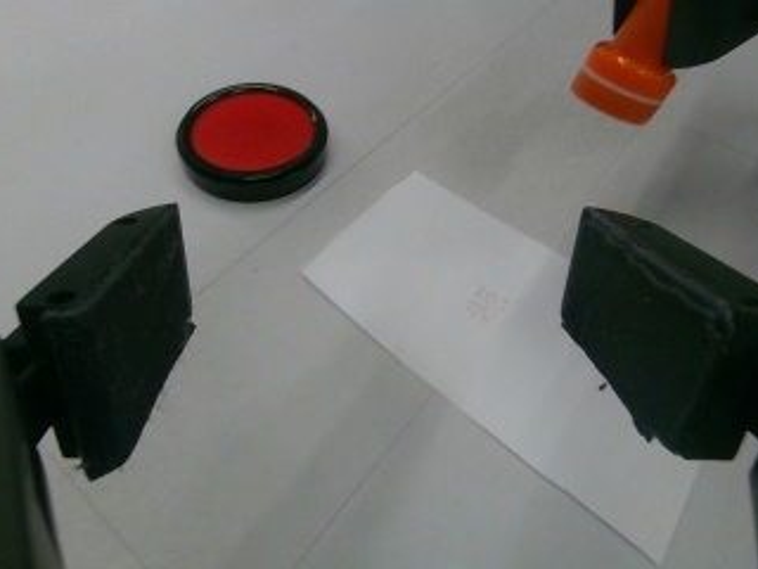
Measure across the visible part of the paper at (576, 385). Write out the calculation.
Actual size ≈ 14.9 cm
Edge pixels: (363, 214), (693, 480)
Size in pixels = √((693 − 363)² + (480 − 214)²) = 424 px
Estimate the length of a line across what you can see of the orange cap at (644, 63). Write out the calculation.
Actual size ≈ 2.1 cm
Edge pixels: (612, 41), (674, 84)
Size in pixels = √((674 − 612)² + (84 − 41)²) = 75 px
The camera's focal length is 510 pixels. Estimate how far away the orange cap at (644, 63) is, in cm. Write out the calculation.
Distance = focal length × actual size / size in pixels = 510 × 2.1 / 75 = 14.3 cm
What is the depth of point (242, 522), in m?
0.15
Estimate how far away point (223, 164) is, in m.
0.22
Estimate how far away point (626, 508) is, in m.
0.15
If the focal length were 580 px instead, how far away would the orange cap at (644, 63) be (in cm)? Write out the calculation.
Distance = focal length × actual size / size in pixels = 580 × 2.1 / 75 = 16.2 cm
